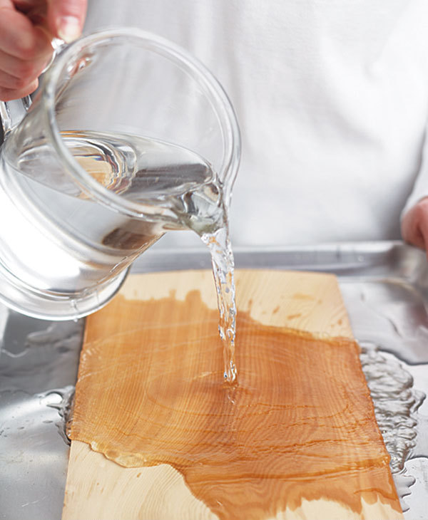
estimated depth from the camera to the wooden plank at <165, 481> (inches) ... 21.8
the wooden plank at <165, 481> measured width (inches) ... 7.7
